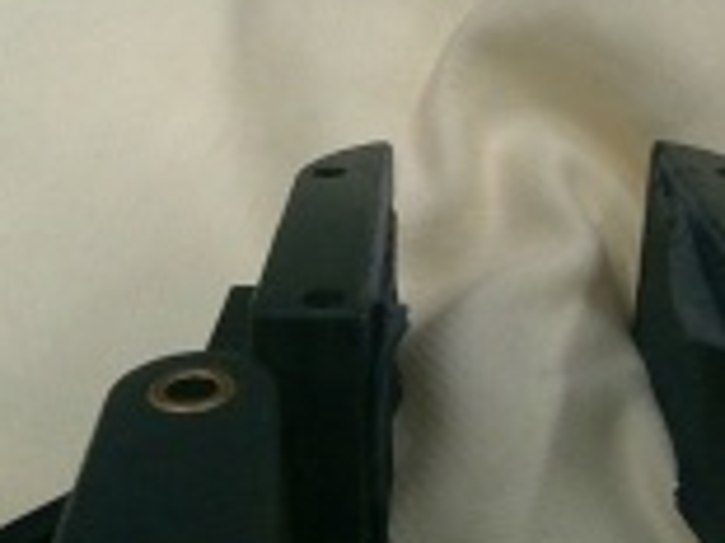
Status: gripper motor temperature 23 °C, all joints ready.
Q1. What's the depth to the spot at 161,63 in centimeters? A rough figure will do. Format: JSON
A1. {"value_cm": 15}

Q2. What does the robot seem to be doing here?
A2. Handling or picking up fabric

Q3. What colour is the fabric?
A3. Cream or off-white

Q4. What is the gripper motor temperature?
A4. The gripper motor temperature is 23 °C.

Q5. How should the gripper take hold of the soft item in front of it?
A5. Pinch a raised fold gently

